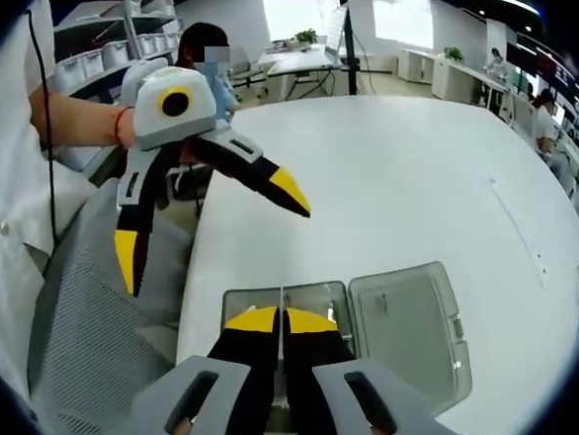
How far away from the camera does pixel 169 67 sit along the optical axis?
126mm

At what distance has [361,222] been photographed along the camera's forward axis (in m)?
0.28

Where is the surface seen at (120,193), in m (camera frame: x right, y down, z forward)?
(-0.138, -0.020, 0.129)

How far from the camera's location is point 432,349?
0.14m

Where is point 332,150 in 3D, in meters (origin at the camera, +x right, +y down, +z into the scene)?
(0.087, -0.133, 0.398)

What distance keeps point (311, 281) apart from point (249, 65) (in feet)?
12.75

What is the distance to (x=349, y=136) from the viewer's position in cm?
42.8

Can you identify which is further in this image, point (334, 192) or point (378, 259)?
point (334, 192)

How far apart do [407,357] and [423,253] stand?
138 millimetres

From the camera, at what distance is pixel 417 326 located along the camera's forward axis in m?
0.16

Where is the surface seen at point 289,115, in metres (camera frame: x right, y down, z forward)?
(0.003, -0.290, 0.543)

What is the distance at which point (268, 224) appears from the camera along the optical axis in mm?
297

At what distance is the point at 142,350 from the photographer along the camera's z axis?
170mm

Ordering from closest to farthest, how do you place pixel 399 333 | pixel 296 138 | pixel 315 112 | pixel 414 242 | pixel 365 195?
pixel 399 333 < pixel 414 242 < pixel 365 195 < pixel 296 138 < pixel 315 112

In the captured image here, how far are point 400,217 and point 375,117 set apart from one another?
35.3 cm

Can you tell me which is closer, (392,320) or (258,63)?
(392,320)

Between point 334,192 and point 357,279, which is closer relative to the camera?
point 357,279

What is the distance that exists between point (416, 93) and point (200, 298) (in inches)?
157.31

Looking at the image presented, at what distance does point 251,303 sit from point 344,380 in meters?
0.15

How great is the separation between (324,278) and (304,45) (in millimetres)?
3110

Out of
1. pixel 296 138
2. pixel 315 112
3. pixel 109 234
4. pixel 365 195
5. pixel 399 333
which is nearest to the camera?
pixel 399 333

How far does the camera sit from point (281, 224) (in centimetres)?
29.4

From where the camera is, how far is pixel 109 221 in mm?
185
